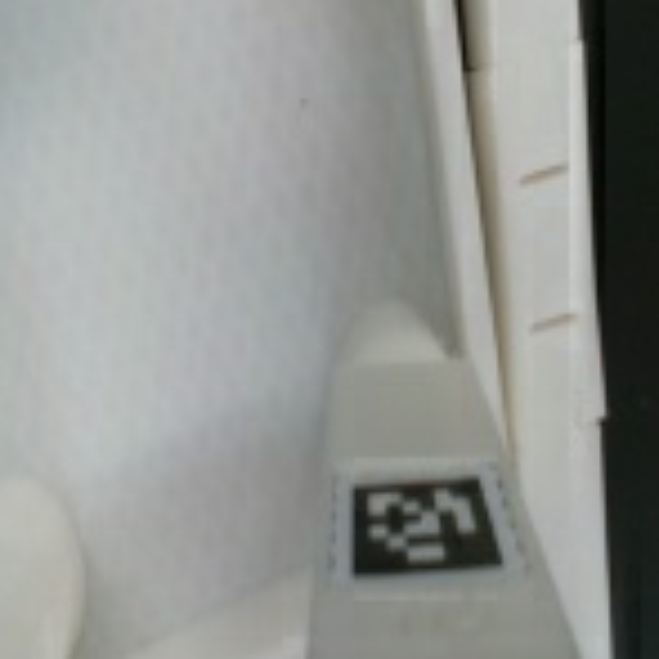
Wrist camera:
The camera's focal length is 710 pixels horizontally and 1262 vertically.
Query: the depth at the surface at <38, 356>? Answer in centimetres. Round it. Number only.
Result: 19
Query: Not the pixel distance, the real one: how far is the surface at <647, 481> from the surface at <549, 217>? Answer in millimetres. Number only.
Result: 69
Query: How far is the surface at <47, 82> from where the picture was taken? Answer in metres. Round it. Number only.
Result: 0.18
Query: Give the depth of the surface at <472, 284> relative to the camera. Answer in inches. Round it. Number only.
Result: 6
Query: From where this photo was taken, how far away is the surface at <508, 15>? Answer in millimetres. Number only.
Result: 156
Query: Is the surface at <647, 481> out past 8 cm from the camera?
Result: Yep.
